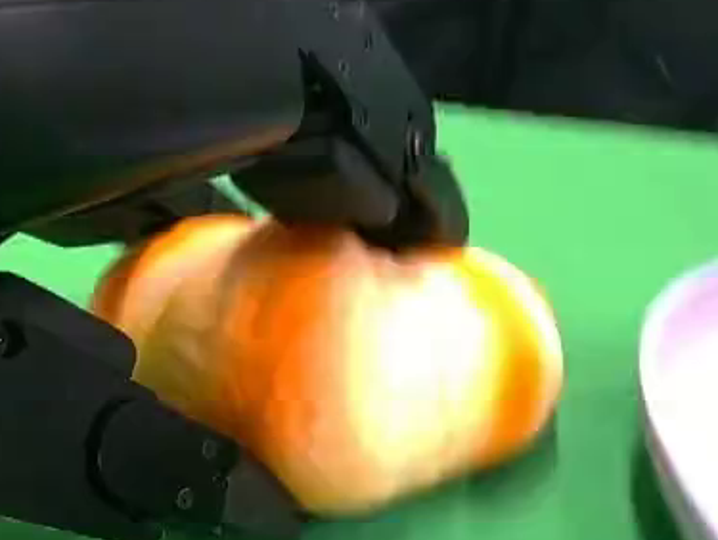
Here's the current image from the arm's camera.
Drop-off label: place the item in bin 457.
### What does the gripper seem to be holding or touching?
An orange-brown, bread-like item

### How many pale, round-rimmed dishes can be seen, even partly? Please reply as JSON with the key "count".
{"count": 1}

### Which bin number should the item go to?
Bin 457

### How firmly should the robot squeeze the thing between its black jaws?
Gently, to avoid crushing it

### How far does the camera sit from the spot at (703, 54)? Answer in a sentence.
The spot at (703, 54) sits about 30.0 in away.

